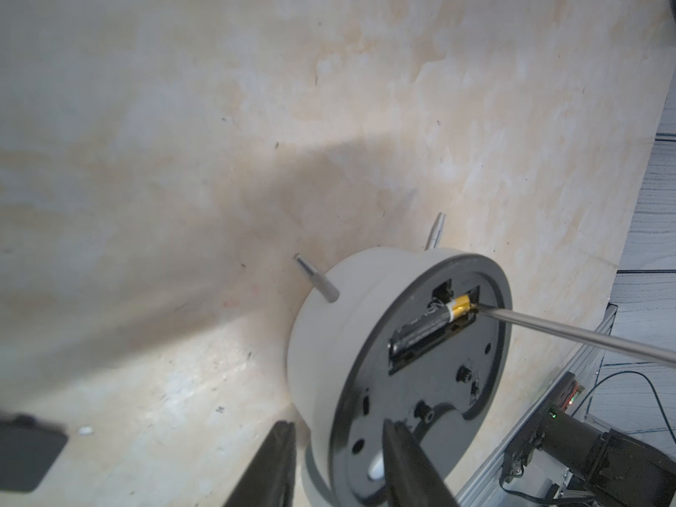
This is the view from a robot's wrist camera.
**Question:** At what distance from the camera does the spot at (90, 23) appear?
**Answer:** 7.2 cm

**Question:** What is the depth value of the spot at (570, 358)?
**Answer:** 46.7 cm

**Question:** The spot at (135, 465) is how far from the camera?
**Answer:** 10.2 cm

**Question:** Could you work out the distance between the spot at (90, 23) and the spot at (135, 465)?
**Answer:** 13.4 cm

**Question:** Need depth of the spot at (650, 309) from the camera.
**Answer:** 52.9 cm

